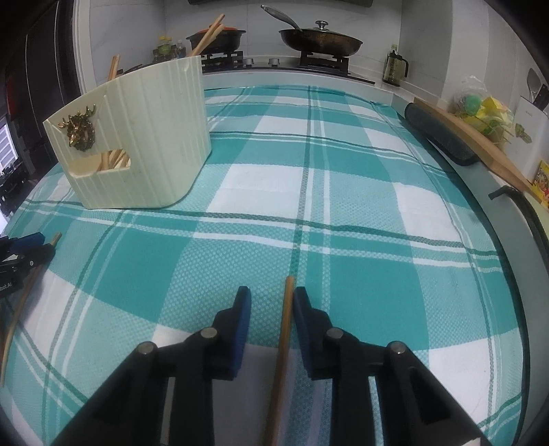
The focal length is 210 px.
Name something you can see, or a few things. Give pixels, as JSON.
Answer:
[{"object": "wooden board", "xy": [473, 137]}, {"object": "dark roll", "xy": [439, 134]}, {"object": "pan", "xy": [320, 41]}]

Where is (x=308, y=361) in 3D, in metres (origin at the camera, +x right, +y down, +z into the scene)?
(0.014, 0.048, 0.070)

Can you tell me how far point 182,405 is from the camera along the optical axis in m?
0.042

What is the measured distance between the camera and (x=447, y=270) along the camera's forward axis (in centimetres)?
13.1

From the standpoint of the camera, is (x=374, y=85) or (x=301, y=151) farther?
(x=374, y=85)

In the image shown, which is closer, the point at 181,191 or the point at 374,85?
the point at 181,191

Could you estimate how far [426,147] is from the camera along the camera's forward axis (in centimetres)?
29.9

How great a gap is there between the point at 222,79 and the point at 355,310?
631 mm

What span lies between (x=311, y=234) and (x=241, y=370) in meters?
0.105

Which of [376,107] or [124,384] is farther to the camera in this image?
[376,107]

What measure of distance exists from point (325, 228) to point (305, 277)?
4.6 centimetres

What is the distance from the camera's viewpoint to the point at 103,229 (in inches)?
6.13

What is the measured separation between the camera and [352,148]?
25.1 centimetres

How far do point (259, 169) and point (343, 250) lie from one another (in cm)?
12.0

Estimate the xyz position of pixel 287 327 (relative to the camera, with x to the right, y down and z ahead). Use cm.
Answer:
(1.0, 5.1, 11.2)

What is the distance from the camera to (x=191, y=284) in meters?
0.128

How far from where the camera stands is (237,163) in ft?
0.714

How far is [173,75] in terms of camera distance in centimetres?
11.2
